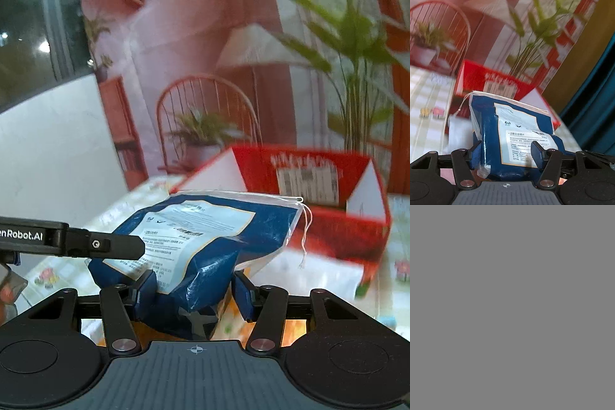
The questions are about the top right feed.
Distance of the red strawberry box @ (495, 83) from the lens? -> 18.9 inches
Distance of the point at (479, 24) relative to the red strawberry box @ (495, 83)? -> 11.8 inches
Looking at this photo, what's the depth of the point at (432, 165)? -> 2.7 inches
In this photo, does the point at (525, 97) lie less than 50 inches from the point the shot was taken from? Yes or no? -> Yes
Guess how far the point at (605, 104) is from the lens. -> 23.7 inches
Estimate the distance between the camera and the point at (413, 124). -> 10.2 inches
